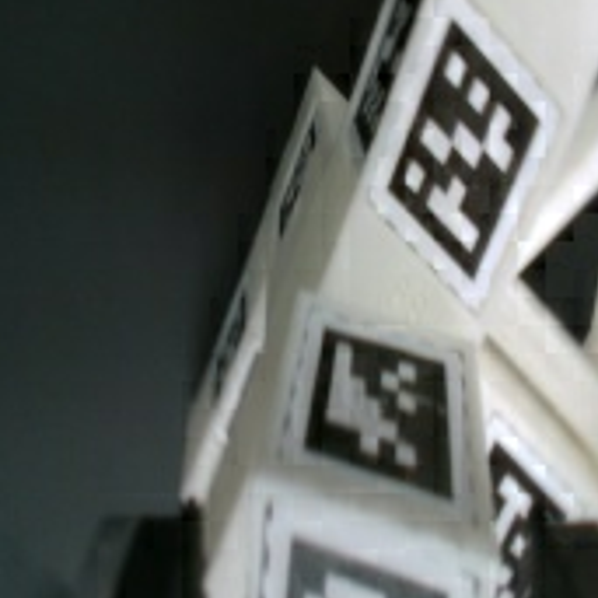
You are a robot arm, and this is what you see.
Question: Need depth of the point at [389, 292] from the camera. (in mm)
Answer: Around 105 millimetres

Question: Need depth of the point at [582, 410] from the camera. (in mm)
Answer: Around 121 millimetres

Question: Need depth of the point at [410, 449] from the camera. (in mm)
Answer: Around 79 millimetres

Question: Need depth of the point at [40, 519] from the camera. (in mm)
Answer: Around 227 millimetres

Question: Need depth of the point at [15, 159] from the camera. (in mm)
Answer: Around 196 millimetres

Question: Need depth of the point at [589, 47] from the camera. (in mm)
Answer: Around 95 millimetres

